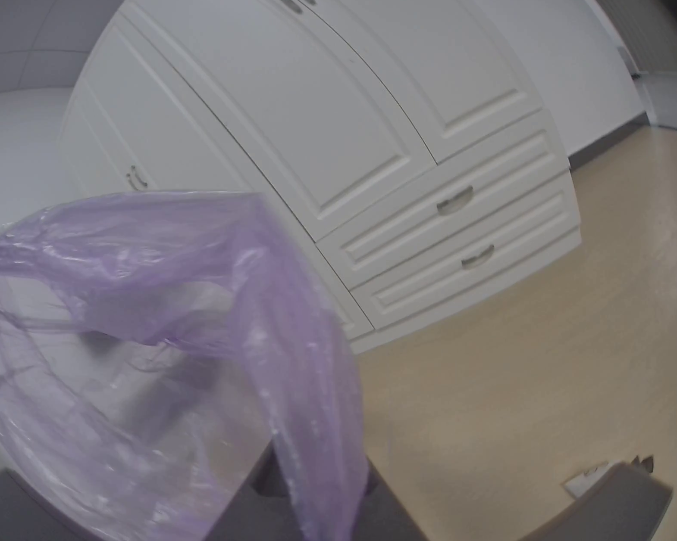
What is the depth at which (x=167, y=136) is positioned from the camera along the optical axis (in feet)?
1.80

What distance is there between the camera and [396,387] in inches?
23.65

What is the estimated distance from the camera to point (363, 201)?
1.958 feet

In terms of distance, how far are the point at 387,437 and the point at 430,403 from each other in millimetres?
139

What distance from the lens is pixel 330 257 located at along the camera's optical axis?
26.40 inches

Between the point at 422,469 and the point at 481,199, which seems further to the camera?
the point at 481,199

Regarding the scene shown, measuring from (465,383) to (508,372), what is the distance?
0.354 feet

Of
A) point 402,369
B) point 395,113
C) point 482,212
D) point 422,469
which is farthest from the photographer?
point 402,369

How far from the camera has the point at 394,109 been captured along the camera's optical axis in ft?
1.63

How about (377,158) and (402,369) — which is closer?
(377,158)

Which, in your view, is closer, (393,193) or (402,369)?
(393,193)

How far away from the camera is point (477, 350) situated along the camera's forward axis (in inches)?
21.41

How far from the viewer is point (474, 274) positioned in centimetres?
64.2

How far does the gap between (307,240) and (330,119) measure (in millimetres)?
341

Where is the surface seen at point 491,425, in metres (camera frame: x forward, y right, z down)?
(0.356, 0.333, 0.309)

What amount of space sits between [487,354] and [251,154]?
2.745 feet

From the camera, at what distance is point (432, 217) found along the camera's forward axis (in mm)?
587

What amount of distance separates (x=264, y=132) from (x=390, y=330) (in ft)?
2.43

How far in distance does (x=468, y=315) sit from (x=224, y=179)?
34.46 inches

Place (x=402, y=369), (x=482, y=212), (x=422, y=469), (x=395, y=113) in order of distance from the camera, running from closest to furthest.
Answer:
(x=422, y=469) → (x=395, y=113) → (x=482, y=212) → (x=402, y=369)

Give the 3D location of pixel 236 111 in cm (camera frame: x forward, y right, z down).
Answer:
(52.0, -27.2, -45.8)

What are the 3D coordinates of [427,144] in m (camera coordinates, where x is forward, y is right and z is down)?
(0.523, 0.230, -0.321)

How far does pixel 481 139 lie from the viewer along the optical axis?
49.3 cm
